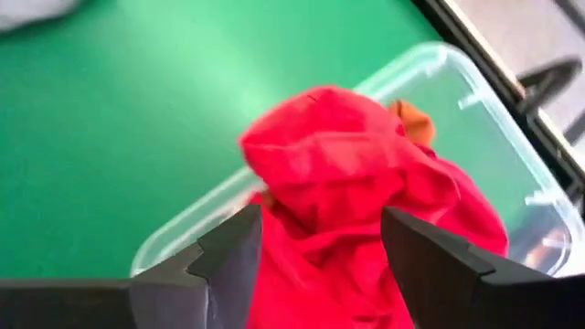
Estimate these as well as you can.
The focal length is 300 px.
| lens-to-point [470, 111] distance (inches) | 12.4 |
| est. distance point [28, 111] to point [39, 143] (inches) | 1.2 |
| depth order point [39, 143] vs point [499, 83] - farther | point [499, 83] |
